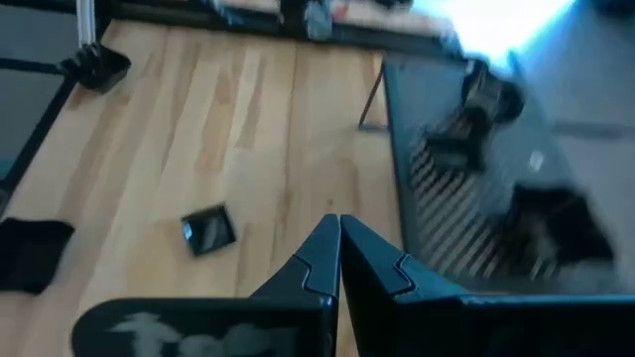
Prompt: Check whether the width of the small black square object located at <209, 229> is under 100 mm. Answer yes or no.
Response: yes

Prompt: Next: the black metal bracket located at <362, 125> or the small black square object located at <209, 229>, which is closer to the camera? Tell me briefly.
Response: That would be the small black square object.

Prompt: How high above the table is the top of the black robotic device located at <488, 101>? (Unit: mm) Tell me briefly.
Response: It reaches 180 mm.

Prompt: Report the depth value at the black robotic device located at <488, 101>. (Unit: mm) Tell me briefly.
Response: 415 mm or so.

